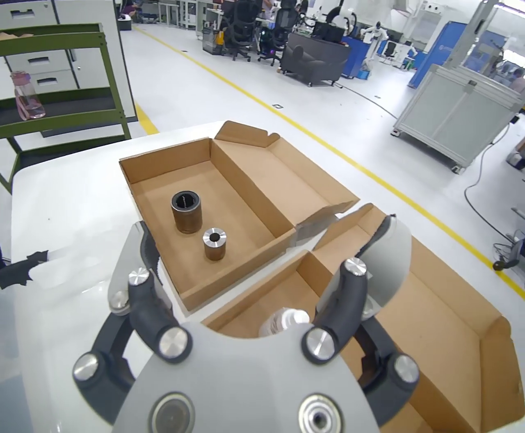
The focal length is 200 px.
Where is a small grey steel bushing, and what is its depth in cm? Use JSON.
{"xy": [215, 244], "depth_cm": 31.9}
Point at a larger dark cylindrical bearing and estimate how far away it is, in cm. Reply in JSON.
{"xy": [186, 213], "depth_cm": 33.1}
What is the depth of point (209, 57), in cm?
307.9
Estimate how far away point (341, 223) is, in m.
0.343
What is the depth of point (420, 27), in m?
3.861
